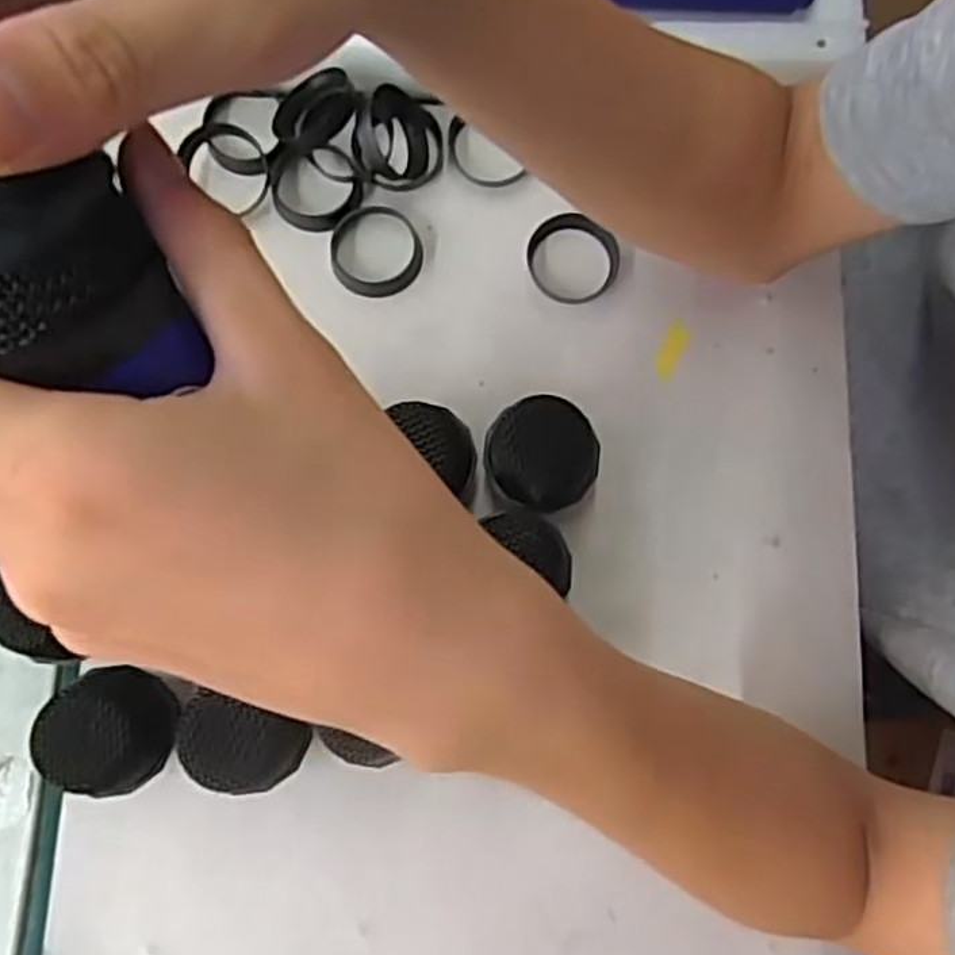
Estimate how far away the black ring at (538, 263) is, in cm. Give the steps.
Edges: (525, 257), (621, 257)
True span ≈ 4.6 cm
Apparent span = 621 - 525 = 96 px
Focal length ≈ 890 px
Depth = focal length × true span / apparent span = 890 × 4.6 / 96 = 42.6 cm
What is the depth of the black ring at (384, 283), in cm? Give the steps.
Edges: (329, 251), (424, 251)
True span ≈ 4.6 cm
Apparent span = 424 - 329 = 95 px
Depth = focal length × true span / apparent span = 890 × 4.6 / 95 = 43.1 cm
